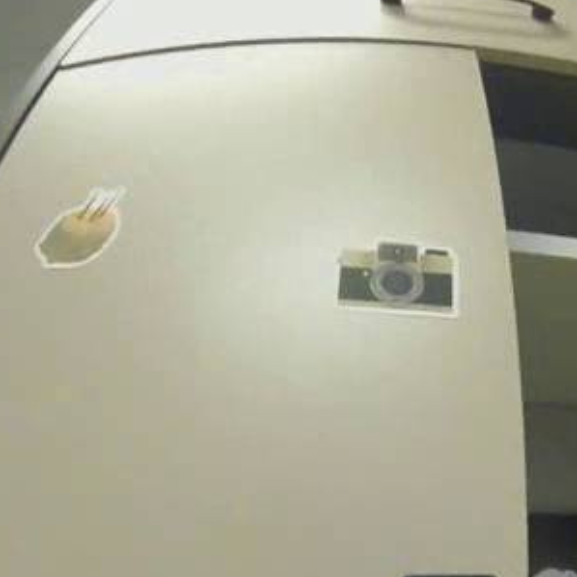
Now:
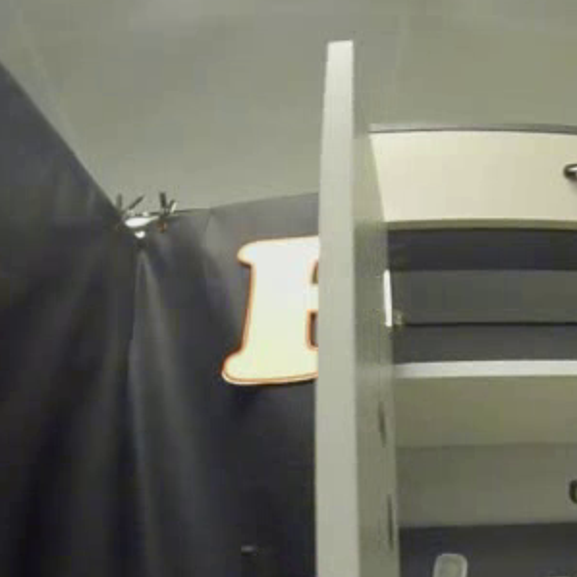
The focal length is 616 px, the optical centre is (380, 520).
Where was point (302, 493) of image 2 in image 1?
hidden
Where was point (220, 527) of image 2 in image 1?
out of view
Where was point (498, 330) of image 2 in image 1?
hidden
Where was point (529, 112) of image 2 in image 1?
hidden
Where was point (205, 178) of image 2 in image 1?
hidden
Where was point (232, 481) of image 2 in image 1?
out of view
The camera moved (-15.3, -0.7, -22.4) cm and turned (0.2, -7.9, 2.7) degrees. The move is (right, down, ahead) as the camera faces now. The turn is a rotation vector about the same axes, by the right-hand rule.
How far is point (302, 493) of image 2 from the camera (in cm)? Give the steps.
Same point in image 1: hidden, so can't triangulate
Depth ≈ 88.7 cm
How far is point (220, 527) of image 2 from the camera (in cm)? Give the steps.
Same point in image 1: out of view, so can't triangulate
Depth ≈ 88.8 cm
